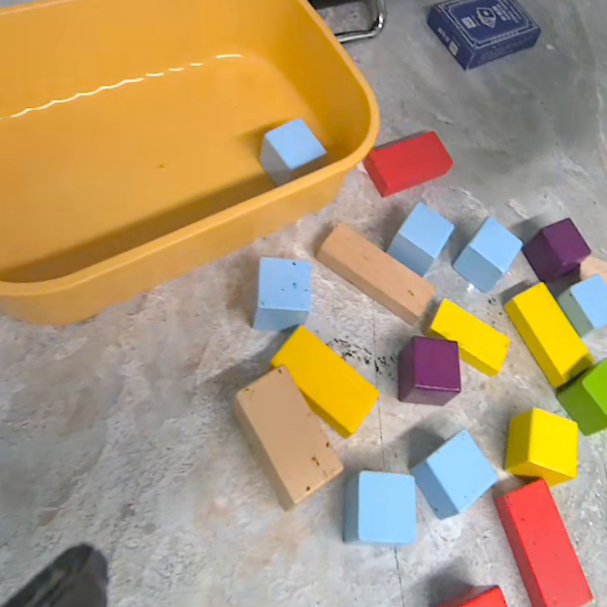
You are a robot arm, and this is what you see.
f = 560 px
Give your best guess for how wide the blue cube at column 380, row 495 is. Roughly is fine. 3 cm, roughly.
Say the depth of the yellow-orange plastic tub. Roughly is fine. The camera is 36 cm from the yellow-orange plastic tub.
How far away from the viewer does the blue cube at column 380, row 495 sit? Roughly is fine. Looks like 28 cm.
